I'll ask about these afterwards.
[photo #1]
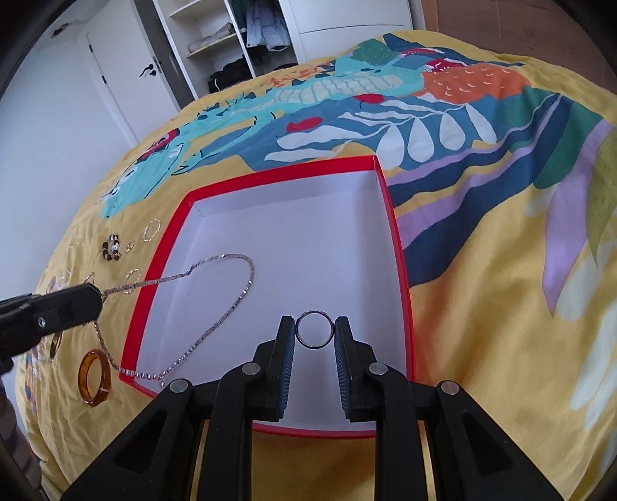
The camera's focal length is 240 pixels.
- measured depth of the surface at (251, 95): 60.8 cm
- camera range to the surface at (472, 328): 11.9 cm
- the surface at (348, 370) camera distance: 7.9 cm
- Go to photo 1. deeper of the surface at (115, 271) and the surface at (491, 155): The surface at (115, 271)
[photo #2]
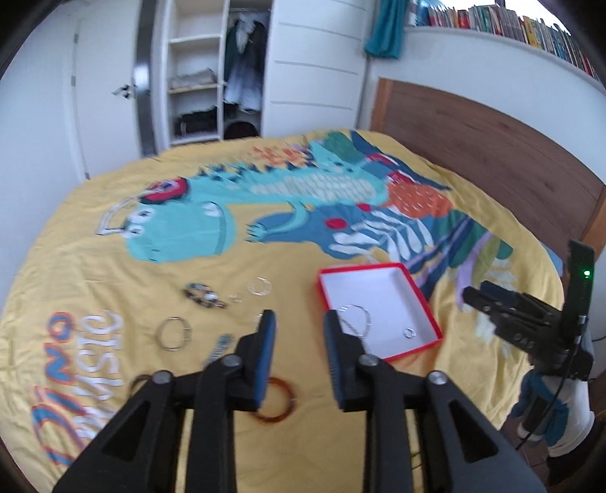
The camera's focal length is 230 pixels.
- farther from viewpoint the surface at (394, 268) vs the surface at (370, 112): The surface at (370, 112)
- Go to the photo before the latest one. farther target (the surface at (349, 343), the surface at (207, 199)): The surface at (207, 199)
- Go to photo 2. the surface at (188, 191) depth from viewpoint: 71.1 cm
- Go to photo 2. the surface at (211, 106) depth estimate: 142.8 cm
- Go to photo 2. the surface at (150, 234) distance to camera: 54.2 cm
